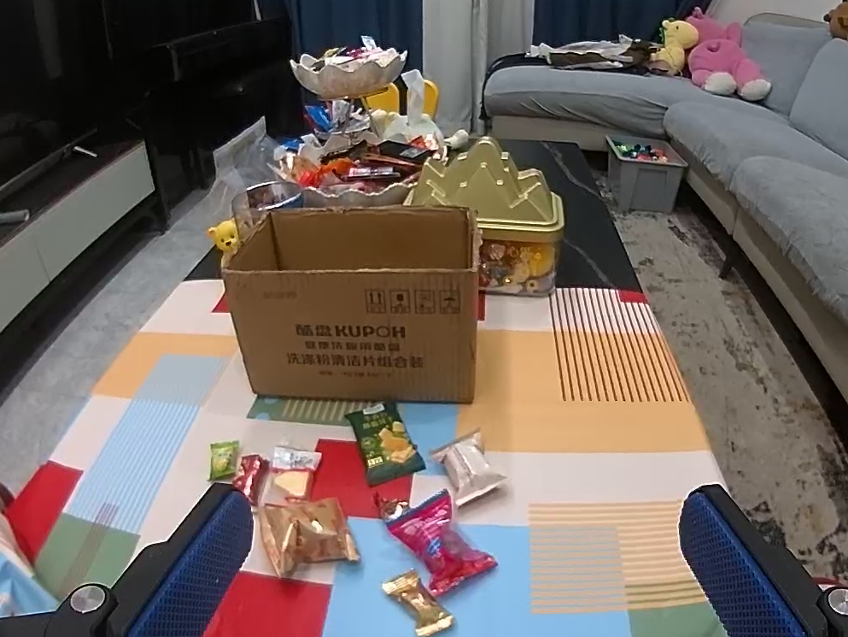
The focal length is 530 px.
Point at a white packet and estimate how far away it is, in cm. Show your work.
Location: (472, 467)
Endpoints: (456, 440), (483, 496)
Span in the image = √((483 - 456)² + (496 - 440)²) = 62 px
Physical span ≈ 5.3 cm
Depth = focal length × physical span / span in the image = 530 × 5.3 / 62 = 45.3 cm
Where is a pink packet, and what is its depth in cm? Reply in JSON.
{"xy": [440, 546], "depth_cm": 36.0}
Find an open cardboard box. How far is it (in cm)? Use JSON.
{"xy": [357, 315], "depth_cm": 46.2}
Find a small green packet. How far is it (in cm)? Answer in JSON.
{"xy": [222, 458], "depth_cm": 44.3}
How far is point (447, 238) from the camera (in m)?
0.573
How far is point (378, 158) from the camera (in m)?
0.771
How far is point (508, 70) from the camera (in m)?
2.079
